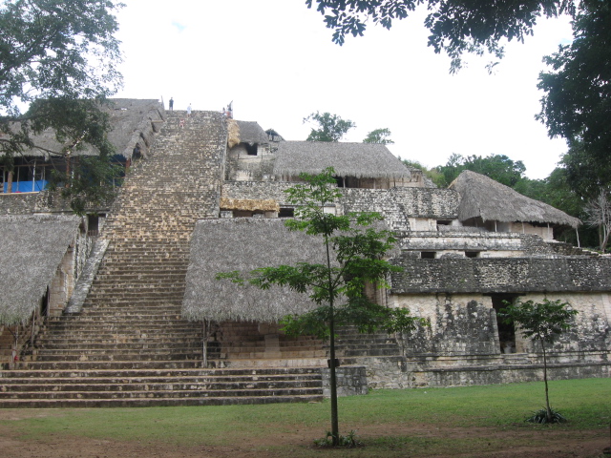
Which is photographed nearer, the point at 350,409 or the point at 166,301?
the point at 350,409

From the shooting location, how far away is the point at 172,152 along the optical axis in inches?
856

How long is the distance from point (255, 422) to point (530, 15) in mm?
6028

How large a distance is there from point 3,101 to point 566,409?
8843 millimetres

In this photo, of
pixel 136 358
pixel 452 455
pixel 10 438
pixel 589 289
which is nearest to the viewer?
pixel 452 455

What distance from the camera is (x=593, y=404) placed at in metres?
8.48

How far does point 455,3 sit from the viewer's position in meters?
6.51

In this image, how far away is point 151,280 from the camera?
14305 millimetres

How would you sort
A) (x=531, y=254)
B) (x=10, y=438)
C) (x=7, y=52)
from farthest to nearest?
(x=531, y=254) → (x=7, y=52) → (x=10, y=438)

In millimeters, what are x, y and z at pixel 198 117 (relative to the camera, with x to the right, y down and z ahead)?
(-4590, -4753, 25656)

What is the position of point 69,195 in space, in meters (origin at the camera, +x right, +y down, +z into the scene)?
(-3.77, -0.54, 9.58)

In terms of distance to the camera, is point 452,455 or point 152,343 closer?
point 452,455

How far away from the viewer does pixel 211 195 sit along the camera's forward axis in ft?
61.4

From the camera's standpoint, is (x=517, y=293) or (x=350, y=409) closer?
(x=350, y=409)

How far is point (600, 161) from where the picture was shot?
26.6 feet

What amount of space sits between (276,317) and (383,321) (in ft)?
17.4

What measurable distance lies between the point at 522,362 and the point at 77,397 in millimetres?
9105

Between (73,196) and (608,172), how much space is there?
8.14 metres

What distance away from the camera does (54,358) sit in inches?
458

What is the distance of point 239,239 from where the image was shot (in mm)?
14031

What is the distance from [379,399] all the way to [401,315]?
3786mm

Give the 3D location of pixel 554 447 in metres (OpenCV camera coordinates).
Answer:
(2.38, 2.09, 5.74)

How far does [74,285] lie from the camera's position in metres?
14.1
